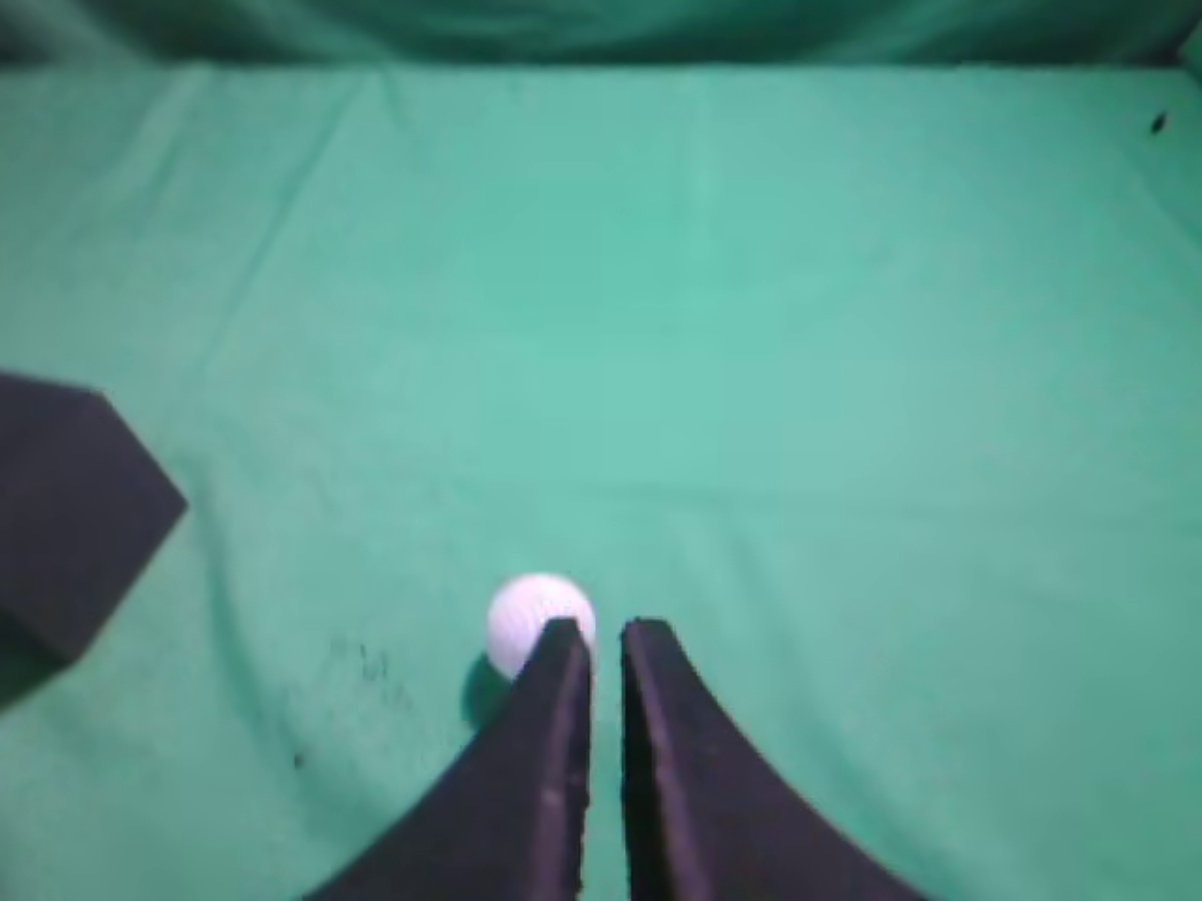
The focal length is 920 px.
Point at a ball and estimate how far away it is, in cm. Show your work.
Pixel: (528, 601)
Endpoints: (489, 637), (588, 601)
Size in the image = sqrt((588 - 489)^2 + (637 - 601)^2) = 105 px
Physical size ≈ 3.6 cm
Depth = focal length * physical size / size in the image = 920 * 3.6 / 105 = 31.5 cm
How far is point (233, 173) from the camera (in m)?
0.57
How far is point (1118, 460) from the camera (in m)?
0.38
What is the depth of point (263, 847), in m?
0.31
